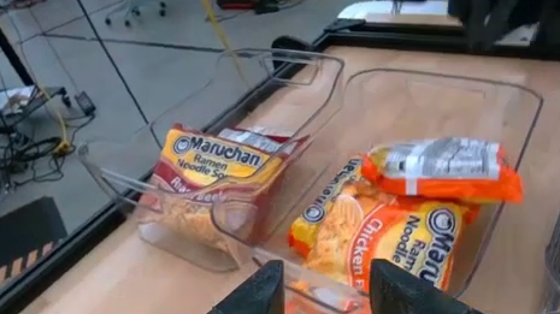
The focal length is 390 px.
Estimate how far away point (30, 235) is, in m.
1.766
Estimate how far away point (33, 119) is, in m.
2.689
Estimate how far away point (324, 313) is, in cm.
28.6
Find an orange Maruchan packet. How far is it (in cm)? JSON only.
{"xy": [453, 167], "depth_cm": 27.5}
